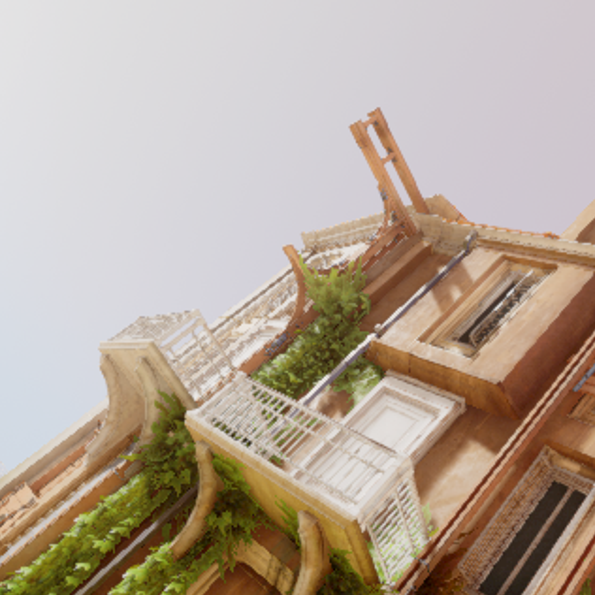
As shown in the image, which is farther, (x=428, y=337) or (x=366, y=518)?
(x=428, y=337)

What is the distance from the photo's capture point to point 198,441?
30.1 ft

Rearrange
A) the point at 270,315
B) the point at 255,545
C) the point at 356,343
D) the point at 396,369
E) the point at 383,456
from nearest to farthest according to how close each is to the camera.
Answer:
the point at 255,545
the point at 383,456
the point at 396,369
the point at 356,343
the point at 270,315

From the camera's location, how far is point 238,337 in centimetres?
1583

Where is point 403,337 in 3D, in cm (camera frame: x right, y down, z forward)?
(209, 83, 1180)

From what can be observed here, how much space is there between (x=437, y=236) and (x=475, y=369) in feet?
17.6

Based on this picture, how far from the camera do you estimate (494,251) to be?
527 inches

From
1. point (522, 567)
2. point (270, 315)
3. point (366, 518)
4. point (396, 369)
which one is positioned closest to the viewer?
point (366, 518)

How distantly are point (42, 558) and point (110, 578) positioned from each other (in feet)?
3.91

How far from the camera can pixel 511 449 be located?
9.34m

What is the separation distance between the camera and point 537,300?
11.6 m

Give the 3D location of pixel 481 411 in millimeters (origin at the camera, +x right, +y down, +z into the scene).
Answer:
(3203, 2018, 10425)

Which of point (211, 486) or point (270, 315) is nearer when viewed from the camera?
point (211, 486)

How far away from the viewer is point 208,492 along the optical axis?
9284 mm

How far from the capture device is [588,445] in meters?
9.25

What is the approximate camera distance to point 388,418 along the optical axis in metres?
10.7

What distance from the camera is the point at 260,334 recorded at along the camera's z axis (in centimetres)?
1532

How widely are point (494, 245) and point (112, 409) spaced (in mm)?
9355

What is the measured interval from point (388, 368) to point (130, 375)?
5.73m

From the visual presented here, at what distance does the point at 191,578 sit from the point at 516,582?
472cm

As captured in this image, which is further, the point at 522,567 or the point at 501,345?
the point at 501,345

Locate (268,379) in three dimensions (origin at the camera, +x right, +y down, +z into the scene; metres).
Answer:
(-0.59, 1.72, 12.28)

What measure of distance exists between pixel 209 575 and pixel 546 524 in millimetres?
5125
